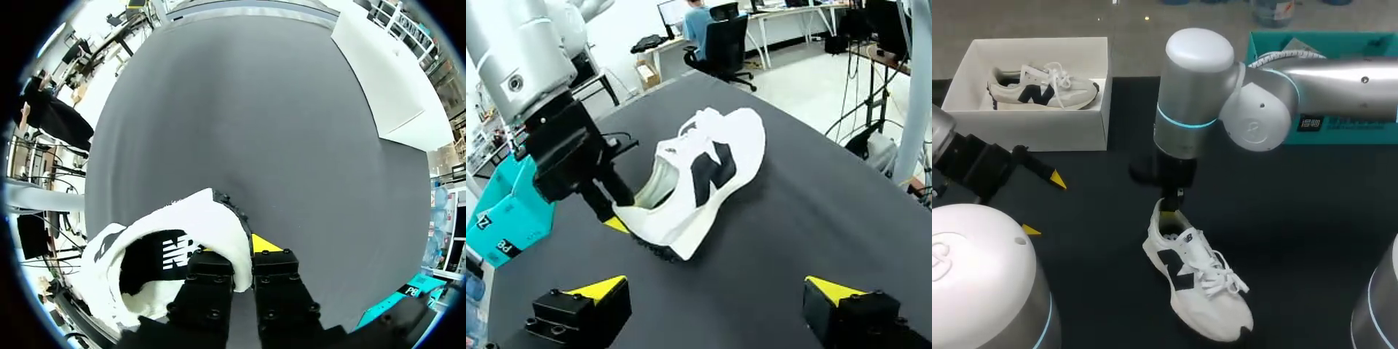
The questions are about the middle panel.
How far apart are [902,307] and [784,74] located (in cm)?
298.0

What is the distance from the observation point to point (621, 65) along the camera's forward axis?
2.906 m

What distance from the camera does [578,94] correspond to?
295.9cm

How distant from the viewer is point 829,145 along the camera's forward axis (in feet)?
1.475

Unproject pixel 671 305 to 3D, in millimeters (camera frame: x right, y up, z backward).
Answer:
(-43, -189, -314)

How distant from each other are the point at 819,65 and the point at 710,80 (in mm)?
2497

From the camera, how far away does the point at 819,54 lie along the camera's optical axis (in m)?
2.983

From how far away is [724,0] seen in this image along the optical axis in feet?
9.371

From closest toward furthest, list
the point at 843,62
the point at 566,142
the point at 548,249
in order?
the point at 566,142, the point at 548,249, the point at 843,62

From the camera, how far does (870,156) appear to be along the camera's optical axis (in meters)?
0.913

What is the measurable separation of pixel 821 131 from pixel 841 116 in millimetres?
302

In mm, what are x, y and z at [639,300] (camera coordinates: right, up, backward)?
(-97, -195, -336)

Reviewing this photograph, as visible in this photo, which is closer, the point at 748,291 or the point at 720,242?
the point at 748,291

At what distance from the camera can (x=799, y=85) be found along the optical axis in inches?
92.65

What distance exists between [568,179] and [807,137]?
1.539 feet

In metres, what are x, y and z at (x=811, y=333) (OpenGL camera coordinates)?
(0.133, -0.191, -0.223)

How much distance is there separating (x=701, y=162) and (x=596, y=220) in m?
0.326

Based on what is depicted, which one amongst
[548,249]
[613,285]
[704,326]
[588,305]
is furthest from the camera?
[548,249]

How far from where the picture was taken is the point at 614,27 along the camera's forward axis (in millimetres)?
2582

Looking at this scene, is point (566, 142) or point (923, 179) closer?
point (566, 142)

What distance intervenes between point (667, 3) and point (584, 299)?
11.125 feet

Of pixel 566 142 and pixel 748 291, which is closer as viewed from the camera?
pixel 566 142

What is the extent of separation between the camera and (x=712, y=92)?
834 millimetres
